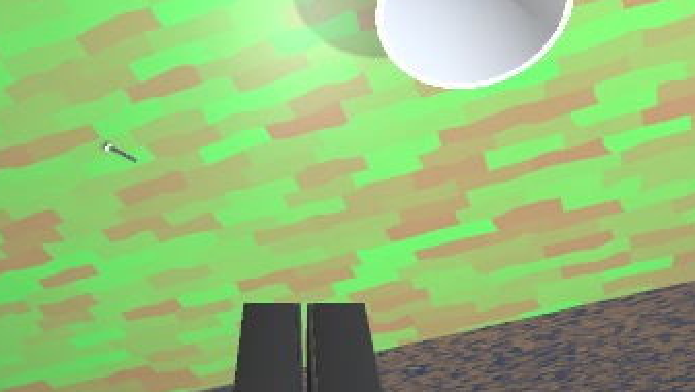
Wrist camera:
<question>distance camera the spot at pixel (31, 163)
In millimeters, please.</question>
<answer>542 millimeters</answer>
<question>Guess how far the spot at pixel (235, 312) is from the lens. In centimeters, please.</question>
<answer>66.6 centimeters</answer>
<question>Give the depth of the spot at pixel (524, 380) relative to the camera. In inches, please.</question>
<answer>93.1 inches</answer>
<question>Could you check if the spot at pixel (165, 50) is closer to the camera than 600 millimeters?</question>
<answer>yep</answer>
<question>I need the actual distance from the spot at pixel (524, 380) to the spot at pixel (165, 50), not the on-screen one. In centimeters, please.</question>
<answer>206.5 centimeters</answer>
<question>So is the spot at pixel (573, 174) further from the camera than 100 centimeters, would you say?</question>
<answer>nope</answer>
